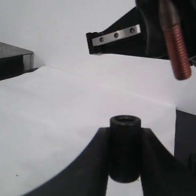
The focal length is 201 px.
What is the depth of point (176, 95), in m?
0.726
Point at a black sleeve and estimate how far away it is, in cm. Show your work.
Position in the image: (124, 149)
Edge pixels: (125, 115), (125, 182)
Span in the image = 182 - 115 = 67 px
Real span ≈ 3.5 cm
Distance = focal length · real span / span in the image = 201 · 3.5 / 67 = 10.5 cm
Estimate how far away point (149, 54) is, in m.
0.172
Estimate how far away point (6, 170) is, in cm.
37.2
